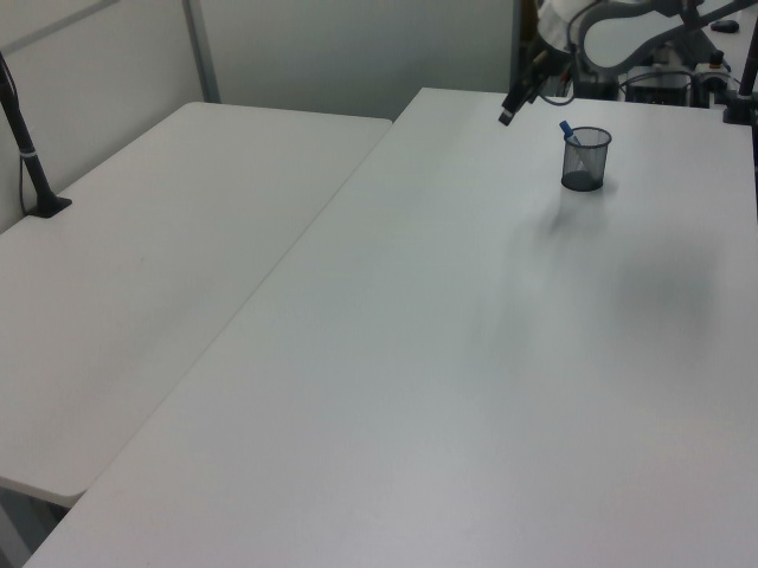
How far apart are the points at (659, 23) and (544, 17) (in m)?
0.224
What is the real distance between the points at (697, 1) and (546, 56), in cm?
28.1
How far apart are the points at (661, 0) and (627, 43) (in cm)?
6.7
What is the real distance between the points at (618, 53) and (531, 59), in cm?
21.5
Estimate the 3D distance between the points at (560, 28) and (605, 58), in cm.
13.8
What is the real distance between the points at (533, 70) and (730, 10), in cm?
33.9
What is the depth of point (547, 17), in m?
1.127
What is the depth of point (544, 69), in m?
1.185
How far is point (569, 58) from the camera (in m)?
1.171
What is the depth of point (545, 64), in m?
1.178
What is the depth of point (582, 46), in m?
1.033
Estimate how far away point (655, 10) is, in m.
0.951
